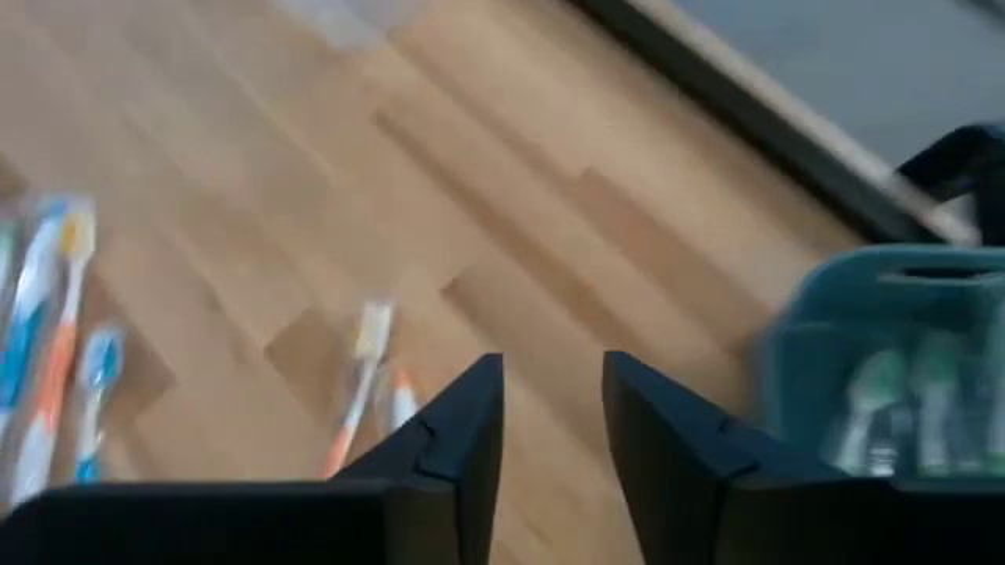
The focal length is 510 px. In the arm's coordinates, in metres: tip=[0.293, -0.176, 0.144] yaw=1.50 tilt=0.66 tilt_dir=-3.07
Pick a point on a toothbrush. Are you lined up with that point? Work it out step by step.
Toothbrush: pixel (33, 465)
Spot straight below the gripper: (565, 408)
Gap right in the image ≈ -0.274 m
Gap up in the image ≈ -0.030 m
Image right, in the arm's axes = (cos(yaw), sin(yaw)) = (cos(1.50), sin(1.50)) = (0.071, 0.997)
Image up, in the arm's axes = (-sin(yaw), cos(yaw)) = (-0.997, 0.071)
Move = gap right * image right + gap up * image up = -0.274 * (0.071, 0.997) + (-0.030) * (-0.997, 0.071) = (0.010, -0.275) m
Goal = tip + move = (0.293, -0.176) + (0.010, -0.275) = (0.303, -0.451) m
Distance to move = sqrt(0.010^2 + (-0.275)^2) = 0.275 m
Lined up (within 0.02 m)? 0.275 >= 0.02, so no
